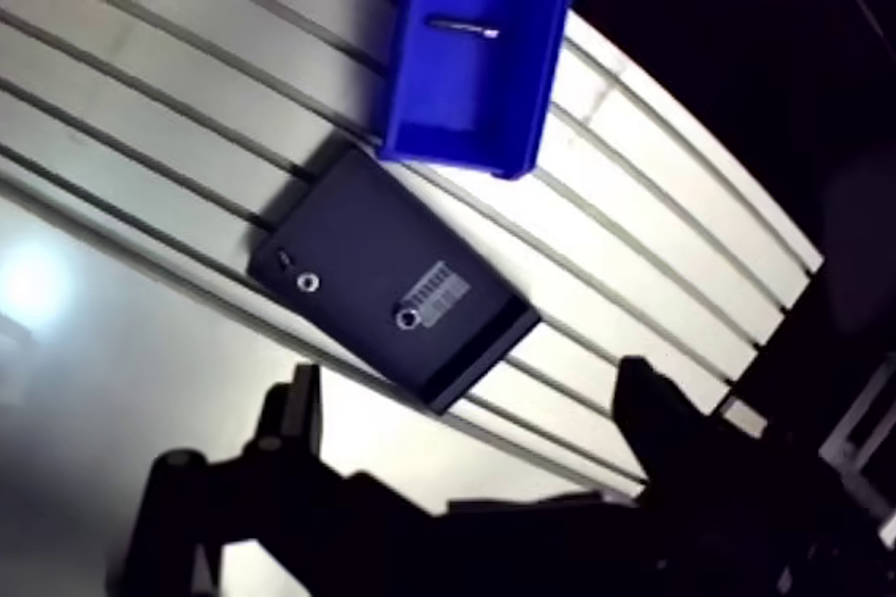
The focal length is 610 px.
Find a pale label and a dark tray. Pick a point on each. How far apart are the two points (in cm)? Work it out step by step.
Pale label: at (436, 291), depth ~ 49.5 cm
Dark tray: at (361, 238), depth ~ 47.5 cm
Gap in the image plane ~ 7.3 cm
Depth gap = 49.5 - 47.5 = 2.0 cm
Total distance = sqrt(gap in the image plane**2 + depth gap**2) = sqrt(7.3**2 + 2.0**2) = 7.6 cm
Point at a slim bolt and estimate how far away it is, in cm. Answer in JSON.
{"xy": [464, 27], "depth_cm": 40.4}
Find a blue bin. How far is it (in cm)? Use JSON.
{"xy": [464, 105], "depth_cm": 43.8}
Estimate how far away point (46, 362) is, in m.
0.498
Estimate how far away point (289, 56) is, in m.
0.417
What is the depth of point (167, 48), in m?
0.407
